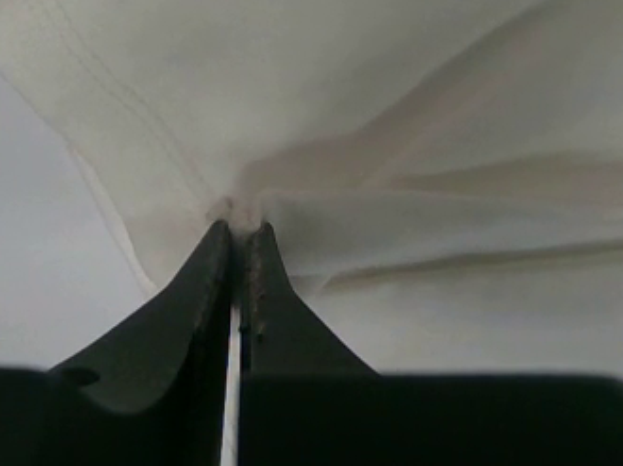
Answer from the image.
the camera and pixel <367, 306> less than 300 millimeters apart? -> Yes
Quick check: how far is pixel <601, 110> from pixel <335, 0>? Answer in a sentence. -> The real-world distance between pixel <601, 110> and pixel <335, 0> is approximately 56 millimeters.
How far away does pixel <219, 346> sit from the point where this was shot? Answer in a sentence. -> Pixel <219, 346> appears at a camera distance of 88 millimeters.
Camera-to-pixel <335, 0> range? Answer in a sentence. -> Seen from the camera, pixel <335, 0> lies at a depth of 141 millimeters.
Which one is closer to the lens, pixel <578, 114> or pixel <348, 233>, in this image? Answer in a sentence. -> Between pixel <348, 233> and pixel <578, 114>, the nearer to the camera turns out to be pixel <578, 114>.
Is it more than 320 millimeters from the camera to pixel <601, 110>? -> No
